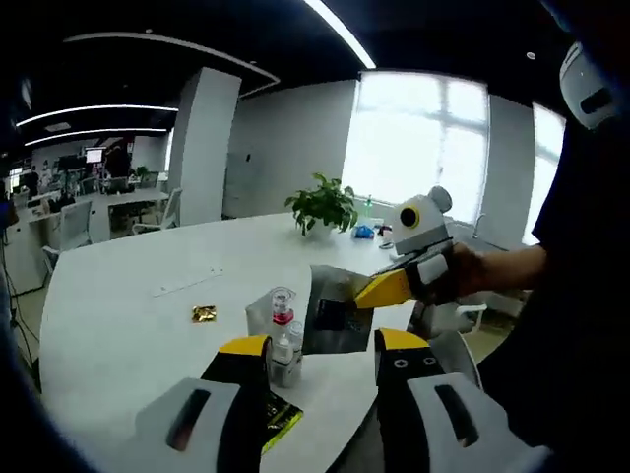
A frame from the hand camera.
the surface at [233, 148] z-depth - 3.6 metres
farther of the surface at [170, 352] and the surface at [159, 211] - the surface at [159, 211]
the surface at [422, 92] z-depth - 1.9 metres
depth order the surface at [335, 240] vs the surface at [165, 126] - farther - the surface at [165, 126]
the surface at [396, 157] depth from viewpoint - 2.2 metres
